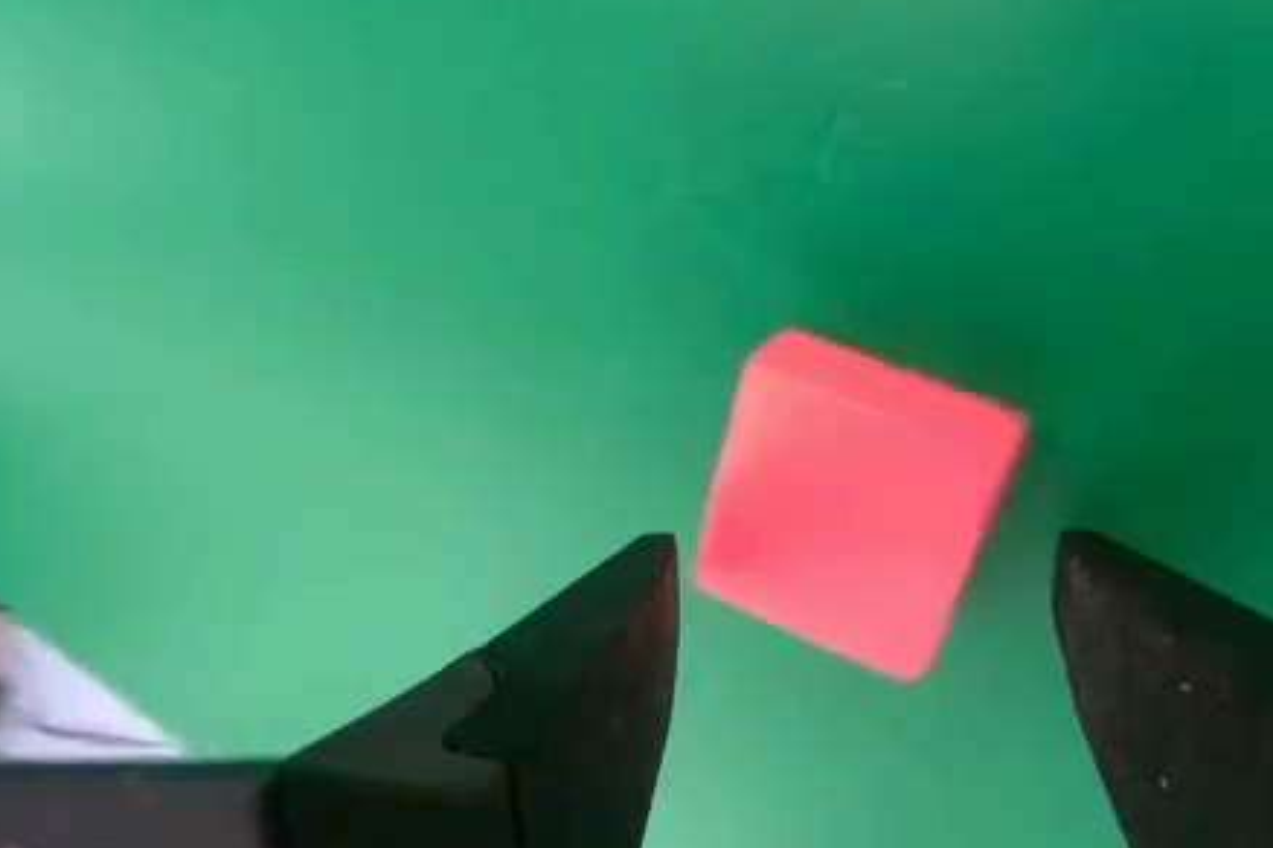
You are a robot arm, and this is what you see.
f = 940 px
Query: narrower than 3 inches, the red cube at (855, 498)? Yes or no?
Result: Yes
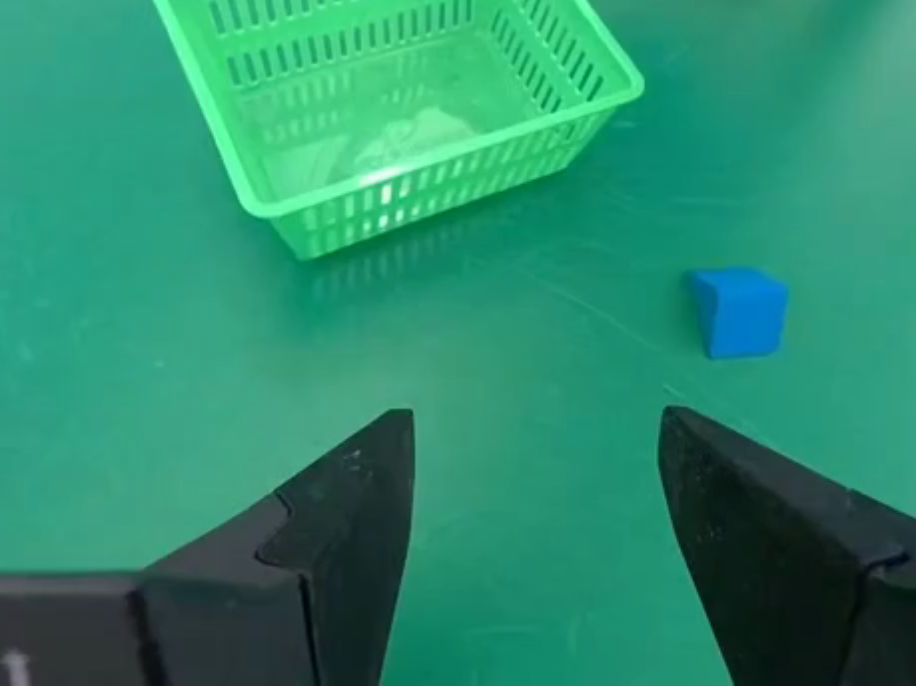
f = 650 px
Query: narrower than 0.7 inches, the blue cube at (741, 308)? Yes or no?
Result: No
